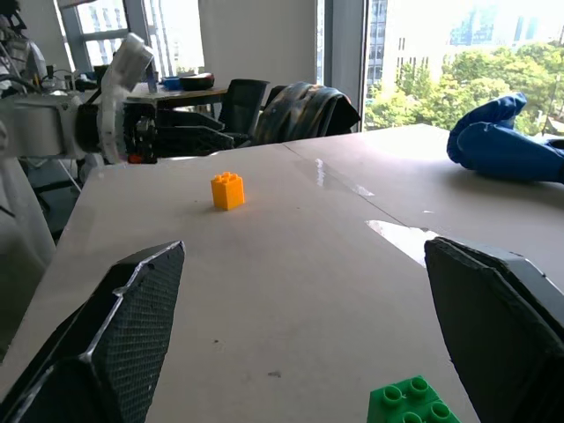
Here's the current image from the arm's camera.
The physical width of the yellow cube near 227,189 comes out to 4.2 cm.
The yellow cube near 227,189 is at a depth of 46.8 cm.
